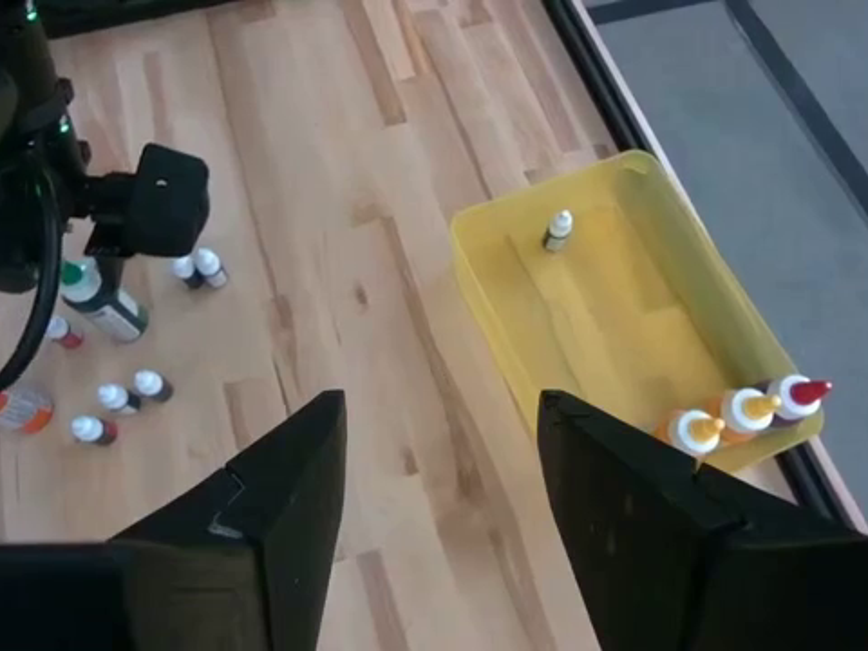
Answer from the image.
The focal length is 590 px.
Query: A hand reaching in from which edge of the photo is less likely to knock the white cap at column 85, row 425, right or left?
Result: right
Query: Sorting detections by x descending, would the small bottle at column 118, row 315 come after or before an object sitting exactly at the image centre?
Result: after
Query: Suppose the small bottle at column 118, row 315 and a cup placed at the exact middle of the image trade positions. Which way does the cup travel, right or left?
Result: left
